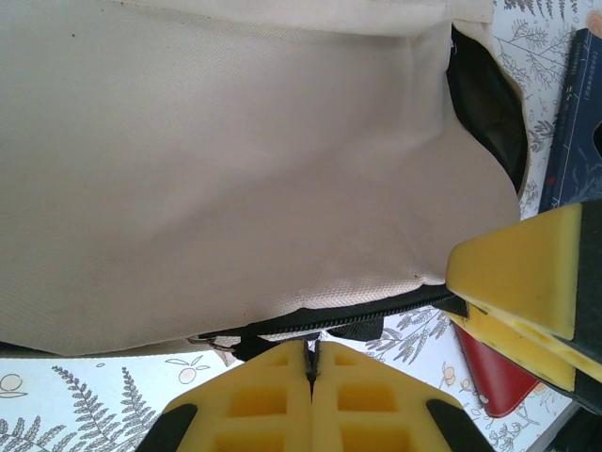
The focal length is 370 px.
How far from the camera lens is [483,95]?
0.239 m

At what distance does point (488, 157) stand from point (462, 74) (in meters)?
0.058

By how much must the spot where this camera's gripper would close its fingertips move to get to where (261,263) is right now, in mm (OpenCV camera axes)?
(-21, -18, 70)

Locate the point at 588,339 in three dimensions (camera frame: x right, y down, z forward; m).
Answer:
(0.065, 0.026, 0.083)

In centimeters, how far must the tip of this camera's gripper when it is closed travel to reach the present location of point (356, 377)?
2.4

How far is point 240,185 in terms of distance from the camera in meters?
0.177

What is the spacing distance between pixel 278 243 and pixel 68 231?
0.089 meters

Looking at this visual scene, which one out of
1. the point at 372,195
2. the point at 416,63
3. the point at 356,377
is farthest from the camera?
the point at 416,63

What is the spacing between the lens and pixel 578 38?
33.5 cm

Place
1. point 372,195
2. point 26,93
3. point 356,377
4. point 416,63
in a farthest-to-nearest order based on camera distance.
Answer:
point 416,63 > point 372,195 > point 26,93 > point 356,377

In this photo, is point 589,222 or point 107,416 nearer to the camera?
point 589,222

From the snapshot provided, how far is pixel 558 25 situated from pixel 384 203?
0.948 feet

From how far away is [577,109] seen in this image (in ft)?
1.061

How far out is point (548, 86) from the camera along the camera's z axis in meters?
0.323

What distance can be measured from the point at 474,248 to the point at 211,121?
13.0 centimetres

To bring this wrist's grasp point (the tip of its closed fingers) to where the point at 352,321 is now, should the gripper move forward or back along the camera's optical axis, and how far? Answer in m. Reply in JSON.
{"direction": "forward", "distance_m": 0.061}

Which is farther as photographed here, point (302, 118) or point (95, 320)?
point (302, 118)

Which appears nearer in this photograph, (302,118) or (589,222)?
(589,222)

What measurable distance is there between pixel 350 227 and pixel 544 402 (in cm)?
27.1

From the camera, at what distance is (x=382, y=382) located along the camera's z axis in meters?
0.070

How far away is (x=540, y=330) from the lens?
9.1 cm

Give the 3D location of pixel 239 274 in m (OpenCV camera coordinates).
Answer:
(-0.028, 0.021, 0.159)

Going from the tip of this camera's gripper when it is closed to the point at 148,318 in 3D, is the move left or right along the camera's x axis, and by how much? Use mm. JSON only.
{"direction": "left", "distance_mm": 65}

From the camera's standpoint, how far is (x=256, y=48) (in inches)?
7.35

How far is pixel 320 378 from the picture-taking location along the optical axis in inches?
2.84

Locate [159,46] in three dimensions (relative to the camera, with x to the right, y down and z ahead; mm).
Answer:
(-66, -82, 167)

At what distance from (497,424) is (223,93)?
31.1cm
